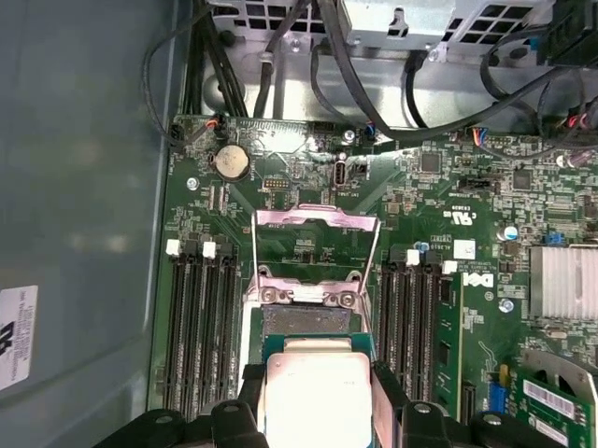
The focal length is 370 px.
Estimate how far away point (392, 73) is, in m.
0.25
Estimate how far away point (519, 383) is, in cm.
19.7
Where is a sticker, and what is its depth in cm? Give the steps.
Pixel: (17, 301)
Edges: (19, 287), (19, 381)
Span in the image = 381 - 287 = 94 px
Actual span ≈ 3.0 cm
Distance from the camera = focal length · actual span / span in the image = 370 · 3.0 / 94 = 11.8 cm
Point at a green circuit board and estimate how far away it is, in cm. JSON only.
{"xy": [445, 200], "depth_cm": 22.9}
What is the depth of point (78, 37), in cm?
13.5
